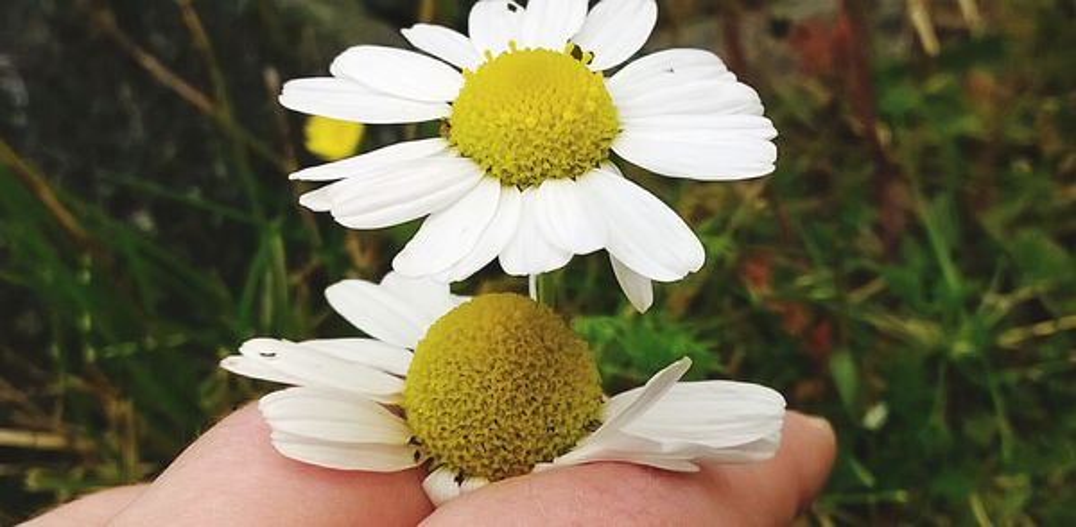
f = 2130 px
Length of the straight line joining the surface at 531,398 and the yellow flower center at pixel 501,388? (Unit: centimeters)

~0.2 centimetres

how far the surface at 470,359 from the surface at 347,393
(Unit: centimeters)

~1.0 centimetres

Find the distance between the yellow flower center at pixel 501,388 and the camera. (Unit: centimeters)

~15.2 centimetres

